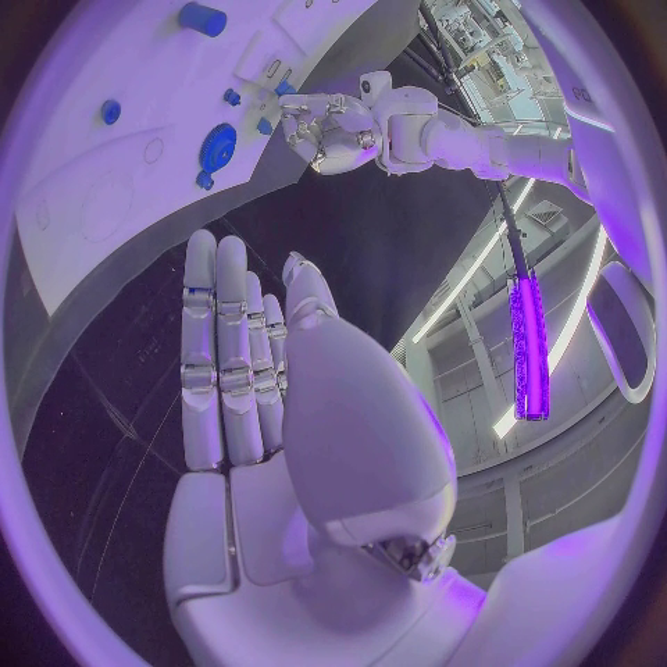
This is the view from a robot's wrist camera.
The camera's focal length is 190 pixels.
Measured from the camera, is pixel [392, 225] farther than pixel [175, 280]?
Yes.
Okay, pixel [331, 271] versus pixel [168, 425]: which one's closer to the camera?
Pixel [168, 425].
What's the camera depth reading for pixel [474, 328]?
About 202.8 centimetres.
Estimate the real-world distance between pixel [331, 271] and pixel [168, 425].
About 107.8 centimetres.
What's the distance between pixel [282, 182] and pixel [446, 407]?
About 294.2 centimetres.
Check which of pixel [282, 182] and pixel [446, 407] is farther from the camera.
Pixel [446, 407].
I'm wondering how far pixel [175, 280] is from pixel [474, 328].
About 292.7 centimetres.
